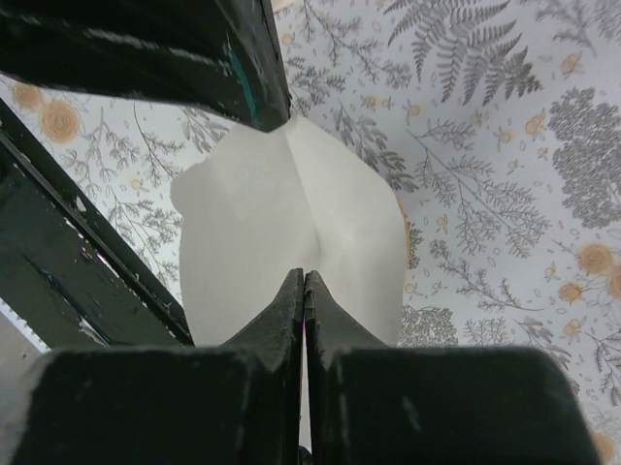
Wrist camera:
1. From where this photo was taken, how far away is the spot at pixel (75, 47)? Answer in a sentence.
By my estimate, the spot at pixel (75, 47) is 8.1 cm from the camera.
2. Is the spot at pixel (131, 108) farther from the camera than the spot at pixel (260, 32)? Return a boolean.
True
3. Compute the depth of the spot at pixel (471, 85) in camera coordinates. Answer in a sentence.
From where the picture was taken, the spot at pixel (471, 85) is about 34.6 cm away.
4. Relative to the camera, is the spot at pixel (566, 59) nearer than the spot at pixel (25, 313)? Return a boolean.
True
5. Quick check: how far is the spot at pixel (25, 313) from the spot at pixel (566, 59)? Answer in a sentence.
Taking depth into account, the spot at pixel (25, 313) and the spot at pixel (566, 59) are 58.6 cm apart.
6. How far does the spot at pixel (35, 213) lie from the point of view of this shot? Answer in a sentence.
The range from the camera to the spot at pixel (35, 213) is 38.4 cm.
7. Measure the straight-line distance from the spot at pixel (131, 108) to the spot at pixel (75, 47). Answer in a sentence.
In the real scene, the spot at pixel (131, 108) and the spot at pixel (75, 47) are separated by 32.1 cm, point to point.
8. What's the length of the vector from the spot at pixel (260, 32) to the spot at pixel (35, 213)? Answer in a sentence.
The segment joining the spot at pixel (260, 32) and the spot at pixel (35, 213) has a length of 39.4 cm.
